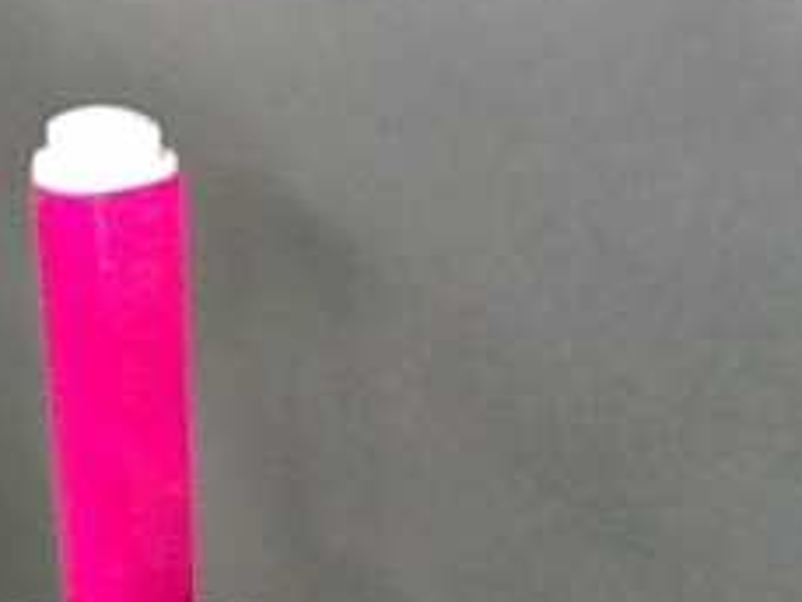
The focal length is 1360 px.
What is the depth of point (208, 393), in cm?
21.0
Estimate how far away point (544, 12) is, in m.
0.181
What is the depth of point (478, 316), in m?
0.198
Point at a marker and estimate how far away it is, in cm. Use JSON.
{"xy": [110, 183], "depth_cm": 13.1}
